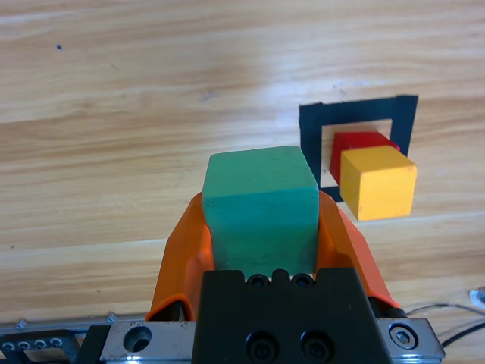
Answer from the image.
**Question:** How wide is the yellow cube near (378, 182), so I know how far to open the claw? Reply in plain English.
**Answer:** Around 53 mm, I'd say.

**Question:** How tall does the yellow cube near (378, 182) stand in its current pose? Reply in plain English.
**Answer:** Its top is 80 mm up.

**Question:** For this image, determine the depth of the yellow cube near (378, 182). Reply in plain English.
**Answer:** 202 mm from the camera.

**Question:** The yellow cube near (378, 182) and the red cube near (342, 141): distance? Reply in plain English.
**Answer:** About 63 mm.

